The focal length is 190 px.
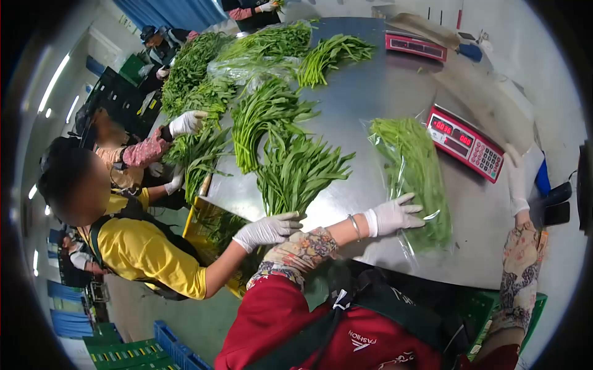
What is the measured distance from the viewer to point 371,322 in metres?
0.19

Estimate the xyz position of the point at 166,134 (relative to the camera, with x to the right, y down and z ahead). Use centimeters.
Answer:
(-49.3, -19.3, 54.0)

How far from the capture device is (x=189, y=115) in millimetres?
532

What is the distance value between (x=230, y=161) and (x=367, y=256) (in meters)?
0.58

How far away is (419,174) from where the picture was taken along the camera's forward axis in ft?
1.27

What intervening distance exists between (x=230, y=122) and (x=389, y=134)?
64.3cm

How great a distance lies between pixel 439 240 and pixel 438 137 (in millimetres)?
290

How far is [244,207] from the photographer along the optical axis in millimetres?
618

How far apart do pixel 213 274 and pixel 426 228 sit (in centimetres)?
54.4

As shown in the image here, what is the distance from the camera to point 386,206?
1.220ft

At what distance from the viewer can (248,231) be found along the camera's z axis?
0.46 metres

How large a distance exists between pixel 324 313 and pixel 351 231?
0.20 m

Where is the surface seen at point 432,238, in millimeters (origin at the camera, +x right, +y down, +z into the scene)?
(325, 128, 381)

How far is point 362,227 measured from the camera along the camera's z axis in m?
0.36

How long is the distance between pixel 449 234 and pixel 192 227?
124.6 cm

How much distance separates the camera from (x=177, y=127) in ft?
1.75

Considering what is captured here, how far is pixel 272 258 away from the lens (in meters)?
0.32

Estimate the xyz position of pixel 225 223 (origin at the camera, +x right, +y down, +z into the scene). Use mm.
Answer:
(-502, 233, 1152)
